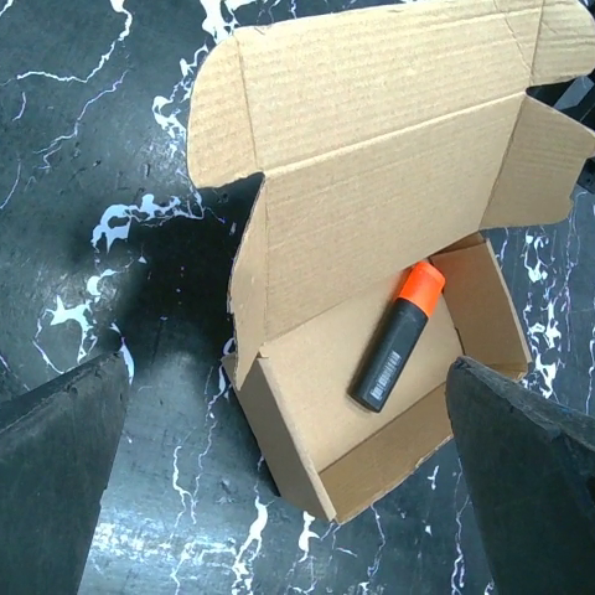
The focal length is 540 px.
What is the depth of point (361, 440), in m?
0.341
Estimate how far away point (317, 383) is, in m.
0.329
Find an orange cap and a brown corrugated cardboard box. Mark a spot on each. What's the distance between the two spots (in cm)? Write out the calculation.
Orange cap: pixel (425, 282), depth ≈ 35.9 cm
Brown corrugated cardboard box: pixel (367, 104), depth ≈ 22.1 cm
Offset across the image ≈ 8.9 cm
Depth offset = 35.9 − 22.1 = 13.8 cm
Total distance = √(offset across the image² + depth offset²) = √(8.9² + 13.8²) = 16.4 cm
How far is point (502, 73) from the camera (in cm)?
26.5
